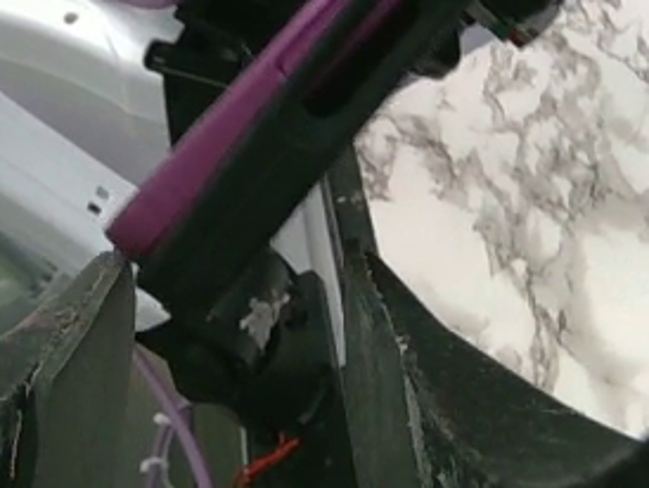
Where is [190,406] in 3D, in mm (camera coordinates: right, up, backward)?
(-94, -112, -660)

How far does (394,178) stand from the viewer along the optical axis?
0.707 meters

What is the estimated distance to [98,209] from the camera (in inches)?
18.70

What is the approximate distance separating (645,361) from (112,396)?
438mm

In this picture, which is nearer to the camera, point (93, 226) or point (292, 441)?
point (93, 226)

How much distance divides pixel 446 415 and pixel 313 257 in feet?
2.041

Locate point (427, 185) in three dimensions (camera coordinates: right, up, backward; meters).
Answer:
(0.074, 0.043, -0.684)

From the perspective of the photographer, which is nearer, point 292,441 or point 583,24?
point 292,441

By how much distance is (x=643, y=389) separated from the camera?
505 mm

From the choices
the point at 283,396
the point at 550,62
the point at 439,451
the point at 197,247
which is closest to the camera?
the point at 439,451

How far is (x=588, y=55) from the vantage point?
2.216 feet

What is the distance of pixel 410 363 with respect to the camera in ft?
0.319

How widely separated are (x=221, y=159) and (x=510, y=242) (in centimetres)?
51.6

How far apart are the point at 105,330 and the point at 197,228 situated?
1.8 cm

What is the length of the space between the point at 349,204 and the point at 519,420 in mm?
637

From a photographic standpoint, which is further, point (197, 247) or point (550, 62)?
point (550, 62)

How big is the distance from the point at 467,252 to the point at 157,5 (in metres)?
0.358

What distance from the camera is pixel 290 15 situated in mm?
293

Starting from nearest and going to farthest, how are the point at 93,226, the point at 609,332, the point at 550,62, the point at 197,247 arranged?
the point at 197,247 → the point at 93,226 → the point at 609,332 → the point at 550,62

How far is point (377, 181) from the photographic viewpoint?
715 millimetres

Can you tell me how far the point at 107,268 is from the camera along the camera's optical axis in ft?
0.444

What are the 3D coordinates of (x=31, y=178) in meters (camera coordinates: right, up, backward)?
(-0.146, 0.032, -0.456)

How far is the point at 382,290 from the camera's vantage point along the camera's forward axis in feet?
0.401
